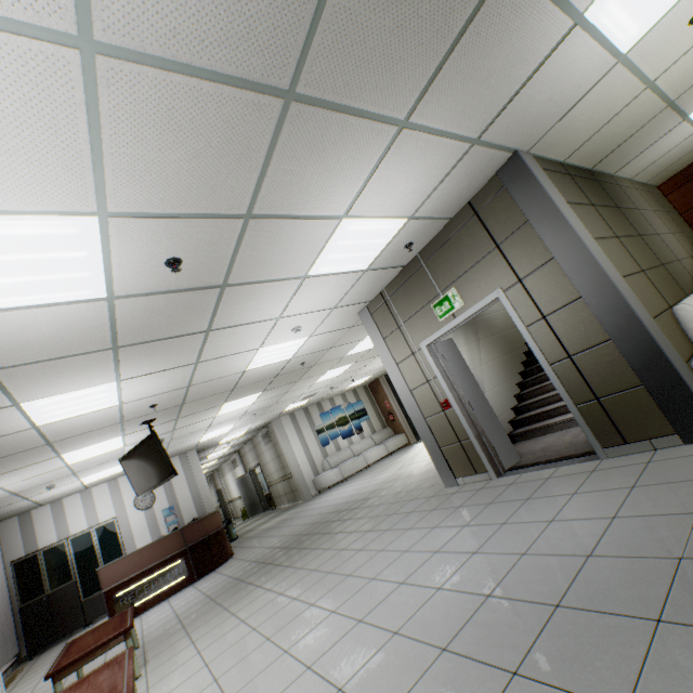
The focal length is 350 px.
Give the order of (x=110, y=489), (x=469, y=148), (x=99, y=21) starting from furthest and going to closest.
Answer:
(x=110, y=489) → (x=469, y=148) → (x=99, y=21)

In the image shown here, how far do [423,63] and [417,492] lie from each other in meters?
5.99

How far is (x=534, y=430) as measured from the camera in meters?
6.02

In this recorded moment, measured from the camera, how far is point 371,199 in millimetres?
3387

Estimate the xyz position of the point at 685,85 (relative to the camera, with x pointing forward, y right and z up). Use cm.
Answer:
(404, 395, 305)

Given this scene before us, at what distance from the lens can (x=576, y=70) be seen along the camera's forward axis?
9.82 feet

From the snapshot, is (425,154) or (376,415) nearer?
(425,154)

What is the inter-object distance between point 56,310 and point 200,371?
279 cm

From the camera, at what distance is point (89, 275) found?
2.68 meters

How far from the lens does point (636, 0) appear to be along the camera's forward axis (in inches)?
102

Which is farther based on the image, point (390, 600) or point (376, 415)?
point (376, 415)

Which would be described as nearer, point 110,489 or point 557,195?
point 557,195

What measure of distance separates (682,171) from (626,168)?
9.24 ft

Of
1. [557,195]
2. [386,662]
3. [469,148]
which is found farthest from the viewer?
[557,195]

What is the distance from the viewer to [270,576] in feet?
17.6

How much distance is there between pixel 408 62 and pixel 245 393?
278 inches

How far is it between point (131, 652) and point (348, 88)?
4677mm

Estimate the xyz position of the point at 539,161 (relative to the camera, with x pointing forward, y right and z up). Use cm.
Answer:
(403, 225, 215)

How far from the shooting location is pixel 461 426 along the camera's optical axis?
5098 millimetres

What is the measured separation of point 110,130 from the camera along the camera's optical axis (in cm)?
183

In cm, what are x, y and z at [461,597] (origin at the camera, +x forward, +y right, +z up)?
(249, 83, -180)

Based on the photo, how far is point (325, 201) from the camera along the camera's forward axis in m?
3.11

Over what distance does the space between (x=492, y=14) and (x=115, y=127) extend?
2353 mm
